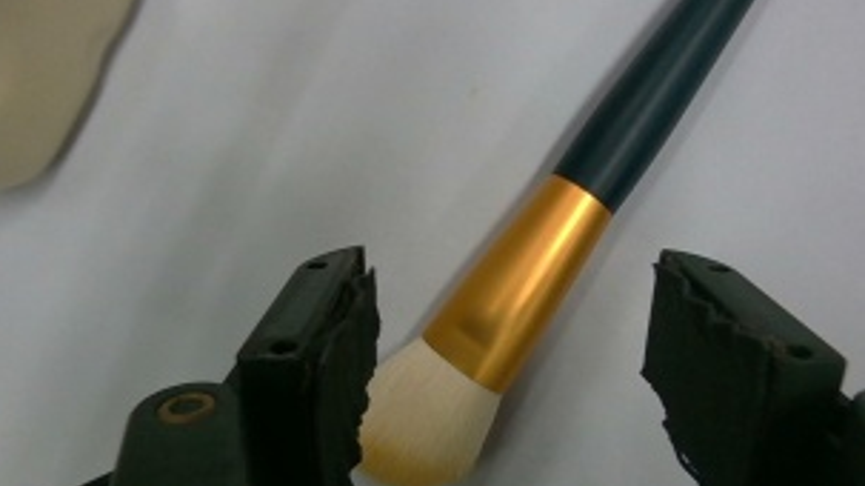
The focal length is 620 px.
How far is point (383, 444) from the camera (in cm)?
12.9
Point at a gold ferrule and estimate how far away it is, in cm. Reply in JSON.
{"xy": [489, 324], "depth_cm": 13.1}
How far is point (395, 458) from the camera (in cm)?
12.9
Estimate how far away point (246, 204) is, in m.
0.15
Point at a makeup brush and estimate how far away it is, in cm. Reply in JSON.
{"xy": [438, 384], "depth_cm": 12.9}
